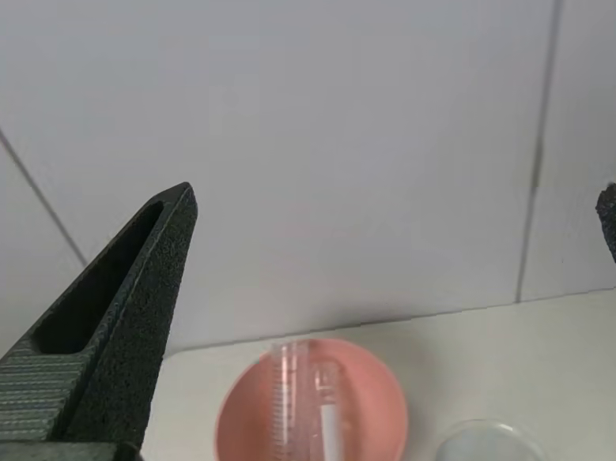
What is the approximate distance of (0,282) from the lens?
0.48m

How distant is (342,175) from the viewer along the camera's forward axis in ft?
1.35

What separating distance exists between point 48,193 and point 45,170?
0.87 inches

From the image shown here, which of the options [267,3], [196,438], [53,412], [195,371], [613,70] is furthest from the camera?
[195,371]

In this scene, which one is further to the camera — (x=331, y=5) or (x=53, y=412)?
(x=331, y=5)

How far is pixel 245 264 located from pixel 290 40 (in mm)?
217

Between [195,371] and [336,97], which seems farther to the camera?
[195,371]

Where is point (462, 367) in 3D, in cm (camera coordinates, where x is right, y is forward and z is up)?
(15.1, 48.8, -13.3)

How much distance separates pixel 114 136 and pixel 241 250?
0.477ft

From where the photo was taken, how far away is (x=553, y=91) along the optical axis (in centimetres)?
36.2

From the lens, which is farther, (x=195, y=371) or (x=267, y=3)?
(x=195, y=371)

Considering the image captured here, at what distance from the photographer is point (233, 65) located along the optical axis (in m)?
0.35

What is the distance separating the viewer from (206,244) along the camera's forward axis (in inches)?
18.16

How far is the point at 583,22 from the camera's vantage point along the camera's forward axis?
327mm

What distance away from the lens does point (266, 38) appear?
1.105 ft

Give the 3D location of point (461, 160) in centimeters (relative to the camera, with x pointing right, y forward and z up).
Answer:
(12.5, 40.3, 5.7)

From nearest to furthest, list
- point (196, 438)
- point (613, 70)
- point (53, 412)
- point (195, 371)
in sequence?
point (53, 412) → point (613, 70) → point (196, 438) → point (195, 371)

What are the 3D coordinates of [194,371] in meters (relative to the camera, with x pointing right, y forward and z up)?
(-0.117, 0.548, -0.146)

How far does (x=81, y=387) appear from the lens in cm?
7.4

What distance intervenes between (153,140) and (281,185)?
0.10 metres

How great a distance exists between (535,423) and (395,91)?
0.31 metres

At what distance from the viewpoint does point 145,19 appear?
1.077ft

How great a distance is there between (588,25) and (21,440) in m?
0.39
